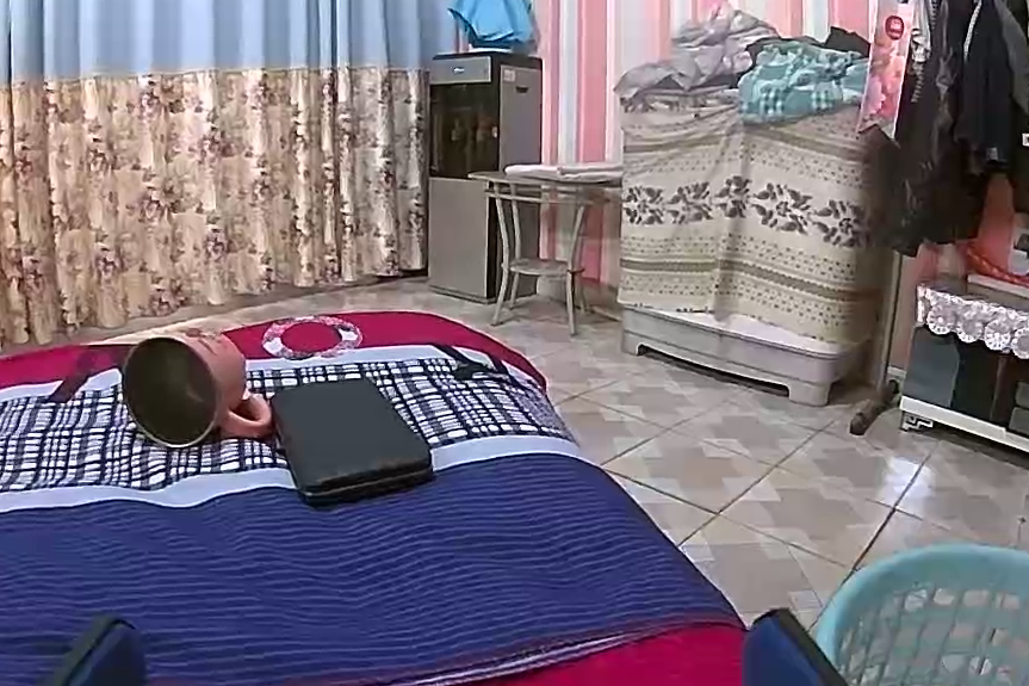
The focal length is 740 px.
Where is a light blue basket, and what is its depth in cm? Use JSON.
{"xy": [1009, 653], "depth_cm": 33.4}
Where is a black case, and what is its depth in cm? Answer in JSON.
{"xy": [347, 443], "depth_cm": 44.7}
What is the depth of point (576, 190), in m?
2.580
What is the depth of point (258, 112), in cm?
260.1
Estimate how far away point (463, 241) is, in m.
2.953
